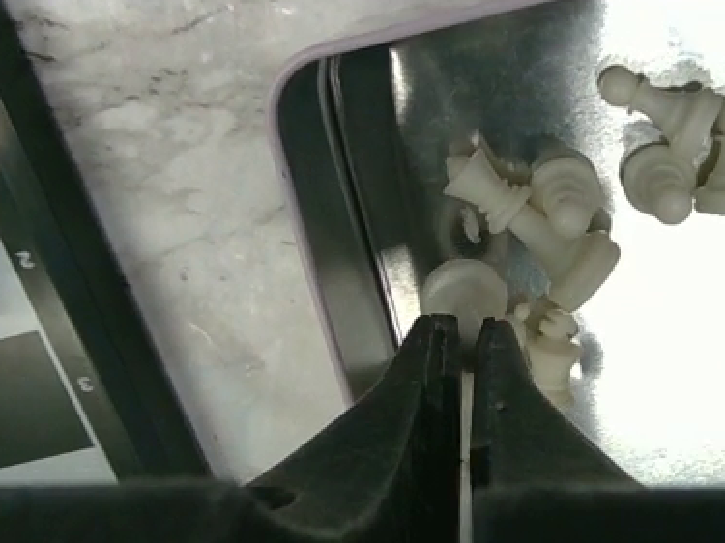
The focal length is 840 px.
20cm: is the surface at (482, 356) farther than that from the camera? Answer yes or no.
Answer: no
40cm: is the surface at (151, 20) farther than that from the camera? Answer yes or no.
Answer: no
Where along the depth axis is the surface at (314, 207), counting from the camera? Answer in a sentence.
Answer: The surface at (314, 207) sits 18.9cm from the camera.
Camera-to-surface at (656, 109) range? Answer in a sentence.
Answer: Relative to the camera, the surface at (656, 109) sits at a depth of 16.7cm.
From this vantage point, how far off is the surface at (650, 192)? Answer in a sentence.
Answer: The surface at (650, 192) appears at a camera distance of 17.1cm.
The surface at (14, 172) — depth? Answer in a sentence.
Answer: Judging by eye, the surface at (14, 172) is 19.1cm from the camera.
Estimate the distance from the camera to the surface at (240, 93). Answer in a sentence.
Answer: Judging by eye, the surface at (240, 93) is 19.1cm from the camera.
